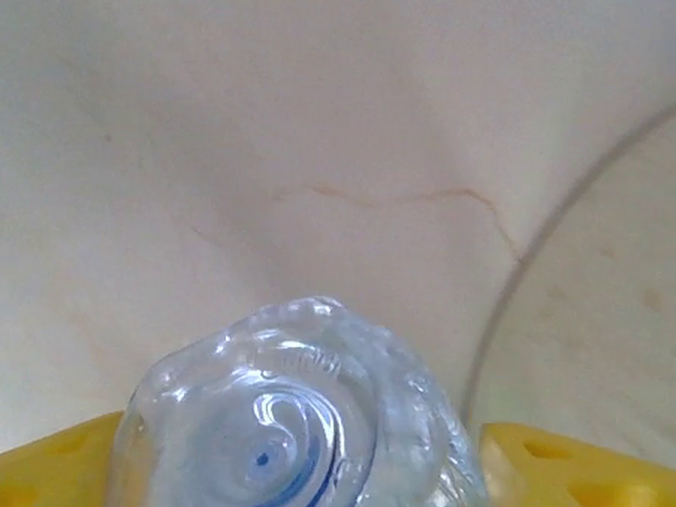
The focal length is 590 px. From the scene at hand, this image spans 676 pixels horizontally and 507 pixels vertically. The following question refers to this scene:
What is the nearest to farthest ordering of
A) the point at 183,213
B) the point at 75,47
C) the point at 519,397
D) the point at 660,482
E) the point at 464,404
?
the point at 660,482, the point at 75,47, the point at 183,213, the point at 519,397, the point at 464,404

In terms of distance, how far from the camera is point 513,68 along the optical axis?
166 millimetres

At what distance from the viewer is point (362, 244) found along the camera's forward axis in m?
0.165

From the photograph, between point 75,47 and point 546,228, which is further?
point 546,228

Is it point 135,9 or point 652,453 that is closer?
point 135,9

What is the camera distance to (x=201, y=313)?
0.488 feet

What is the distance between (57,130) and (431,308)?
0.120 metres

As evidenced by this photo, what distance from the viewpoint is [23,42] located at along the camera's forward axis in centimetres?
10.7

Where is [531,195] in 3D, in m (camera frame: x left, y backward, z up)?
(-0.061, -0.189, 0.019)

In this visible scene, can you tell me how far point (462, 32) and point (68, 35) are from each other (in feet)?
0.318

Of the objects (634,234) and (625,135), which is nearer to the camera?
(634,234)

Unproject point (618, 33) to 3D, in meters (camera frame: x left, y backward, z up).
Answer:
(-0.085, -0.180, 0.067)

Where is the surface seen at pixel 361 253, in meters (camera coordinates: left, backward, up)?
(-0.006, -0.166, 0.000)

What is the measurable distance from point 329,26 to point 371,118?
0.026 m

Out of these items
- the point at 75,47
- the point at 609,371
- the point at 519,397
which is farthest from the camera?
the point at 519,397

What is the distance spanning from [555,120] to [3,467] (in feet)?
0.552

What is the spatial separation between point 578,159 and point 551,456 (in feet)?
0.448

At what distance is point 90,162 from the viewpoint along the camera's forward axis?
122 mm

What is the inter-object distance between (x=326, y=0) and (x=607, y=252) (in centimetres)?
11.2

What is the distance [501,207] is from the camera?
185 mm

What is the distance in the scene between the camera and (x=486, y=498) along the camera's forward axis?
3.47 inches

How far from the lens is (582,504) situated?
0.238 ft

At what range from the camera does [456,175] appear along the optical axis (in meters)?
0.172
